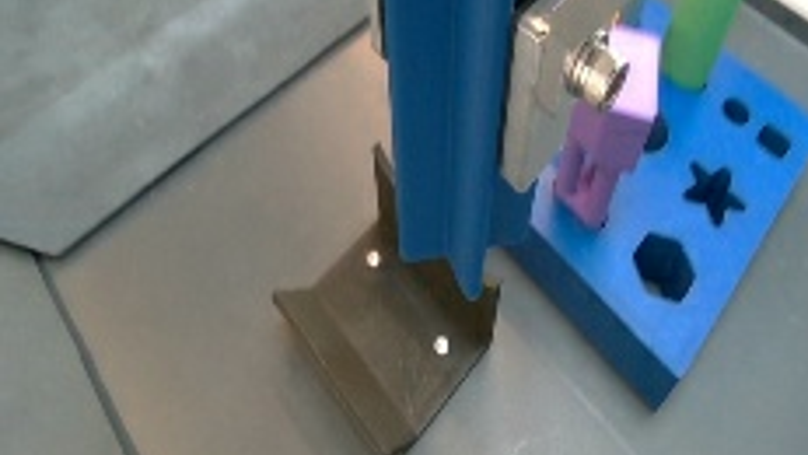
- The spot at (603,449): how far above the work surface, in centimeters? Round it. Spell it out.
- Zero centimetres
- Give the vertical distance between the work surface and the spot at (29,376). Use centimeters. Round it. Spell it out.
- Three centimetres
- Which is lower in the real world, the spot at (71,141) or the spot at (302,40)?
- The spot at (302,40)
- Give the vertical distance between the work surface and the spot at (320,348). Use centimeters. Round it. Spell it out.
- Three centimetres
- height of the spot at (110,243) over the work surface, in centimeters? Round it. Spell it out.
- Zero centimetres
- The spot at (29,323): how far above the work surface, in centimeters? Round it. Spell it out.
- Two centimetres
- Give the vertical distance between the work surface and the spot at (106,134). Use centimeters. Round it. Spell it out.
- Three centimetres
